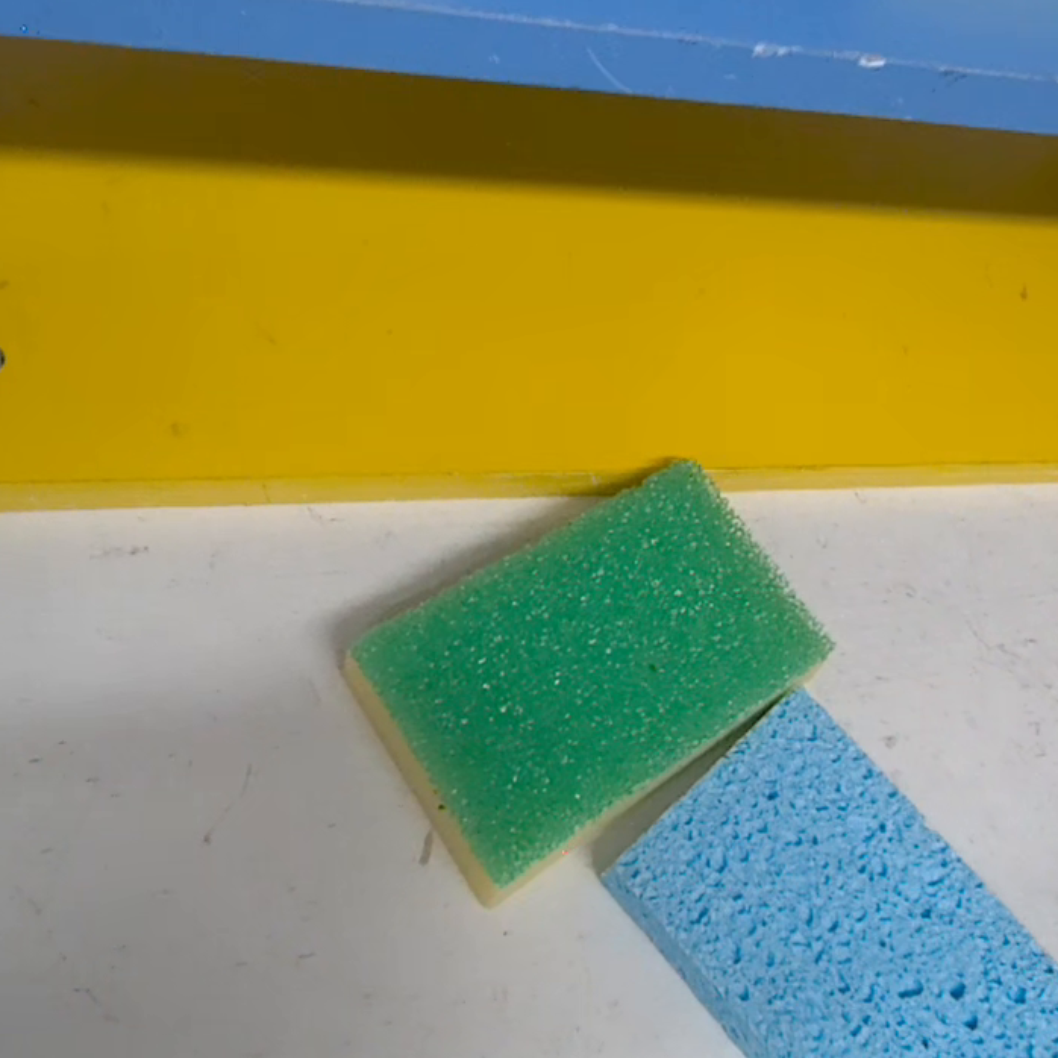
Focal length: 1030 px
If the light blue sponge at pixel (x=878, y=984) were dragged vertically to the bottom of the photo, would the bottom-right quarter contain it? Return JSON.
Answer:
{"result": "yes"}
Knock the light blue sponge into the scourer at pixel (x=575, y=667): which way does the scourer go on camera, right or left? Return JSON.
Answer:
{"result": "left"}
